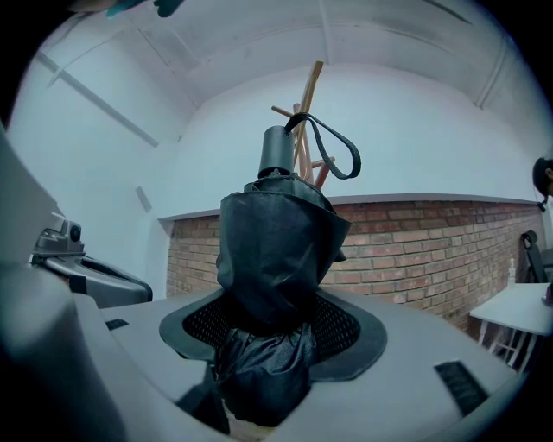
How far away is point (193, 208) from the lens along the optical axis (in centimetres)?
74.6

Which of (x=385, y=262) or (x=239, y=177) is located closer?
(x=385, y=262)

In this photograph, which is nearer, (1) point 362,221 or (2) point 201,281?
(1) point 362,221

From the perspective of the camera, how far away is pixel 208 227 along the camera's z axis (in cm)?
86.2

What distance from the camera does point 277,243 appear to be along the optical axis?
0.07m

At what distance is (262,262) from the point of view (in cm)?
6.7

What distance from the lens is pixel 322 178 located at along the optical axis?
0.24 meters

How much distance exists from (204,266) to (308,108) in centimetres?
95.3

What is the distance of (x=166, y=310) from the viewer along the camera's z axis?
5.6 centimetres

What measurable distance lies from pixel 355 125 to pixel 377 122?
0.15 meters

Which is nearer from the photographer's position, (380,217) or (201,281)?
(380,217)

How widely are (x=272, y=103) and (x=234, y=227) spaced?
1.21 metres

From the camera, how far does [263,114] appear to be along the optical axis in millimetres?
804

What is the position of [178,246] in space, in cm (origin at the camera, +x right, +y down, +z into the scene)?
(-80.5, 20.6, 92.4)

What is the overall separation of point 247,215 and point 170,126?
5.963ft

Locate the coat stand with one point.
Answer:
(307, 94)

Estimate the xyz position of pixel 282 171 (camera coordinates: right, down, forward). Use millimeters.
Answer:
(6, -46, 114)

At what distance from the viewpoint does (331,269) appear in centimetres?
56.4

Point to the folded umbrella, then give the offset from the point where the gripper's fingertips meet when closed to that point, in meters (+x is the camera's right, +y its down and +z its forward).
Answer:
(277,251), offset (0.008, -0.037, -0.038)
